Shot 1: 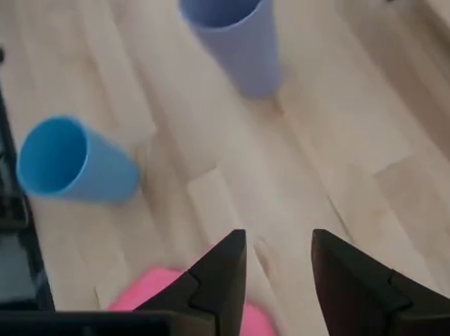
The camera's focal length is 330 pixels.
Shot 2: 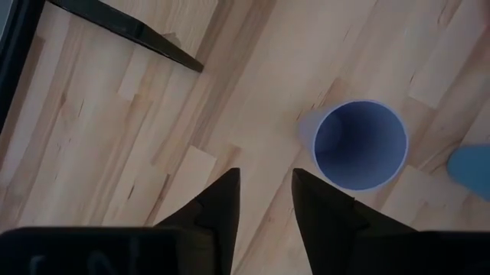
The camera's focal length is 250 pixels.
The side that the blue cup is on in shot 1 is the left.
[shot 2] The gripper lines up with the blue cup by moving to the right.
